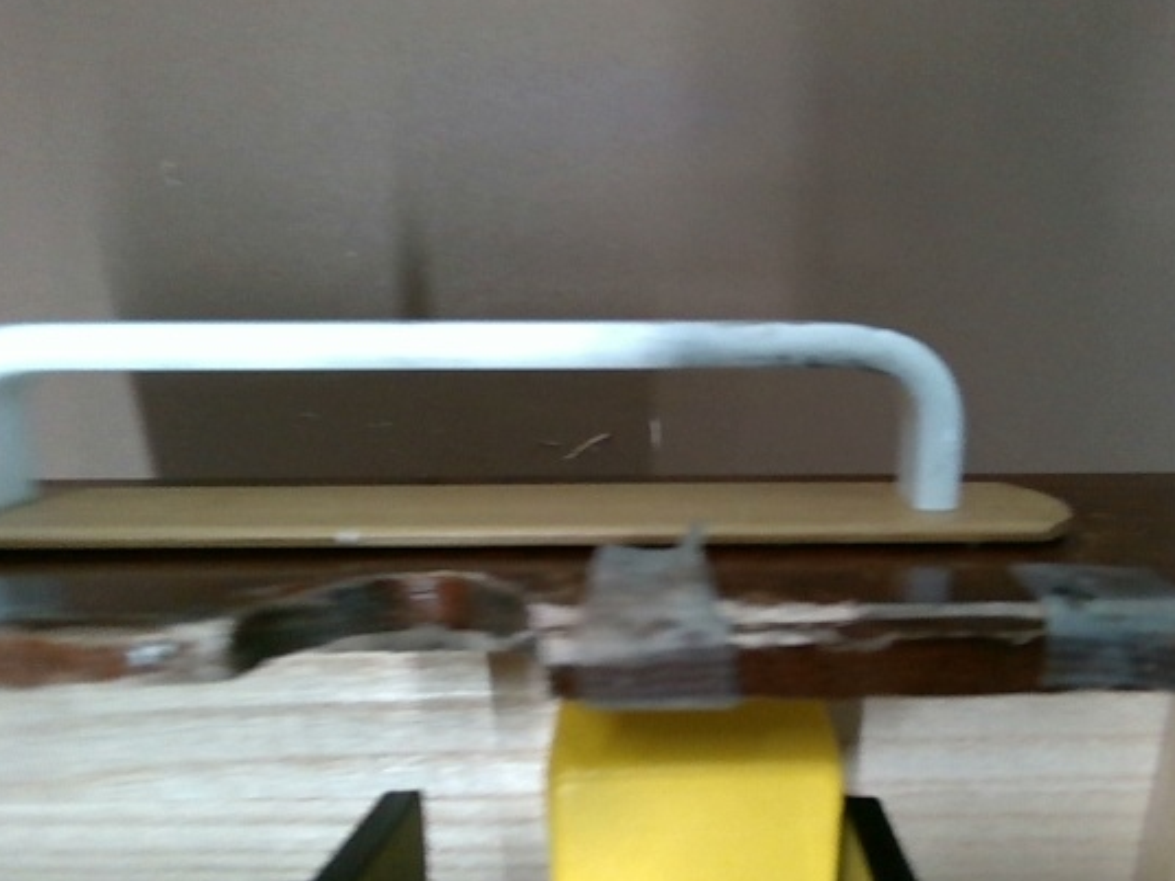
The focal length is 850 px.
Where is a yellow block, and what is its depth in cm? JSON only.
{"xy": [693, 818], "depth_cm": 14.1}
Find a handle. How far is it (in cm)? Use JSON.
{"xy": [25, 351], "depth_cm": 13.1}
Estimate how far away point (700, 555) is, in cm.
12.7
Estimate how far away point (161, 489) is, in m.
0.153
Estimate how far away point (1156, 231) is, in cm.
27.3
